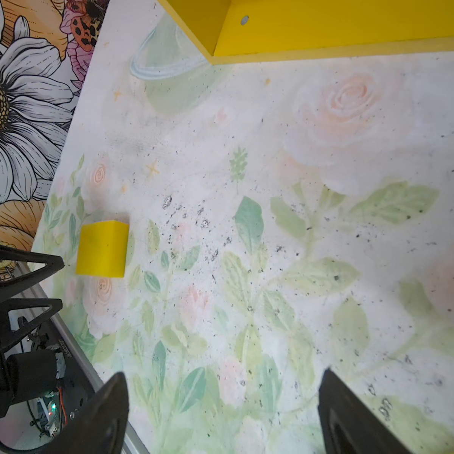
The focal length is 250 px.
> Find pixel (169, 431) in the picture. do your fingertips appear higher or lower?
Higher.
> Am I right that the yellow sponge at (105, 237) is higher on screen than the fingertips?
Yes.
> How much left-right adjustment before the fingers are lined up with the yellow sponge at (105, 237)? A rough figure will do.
6 inches left.
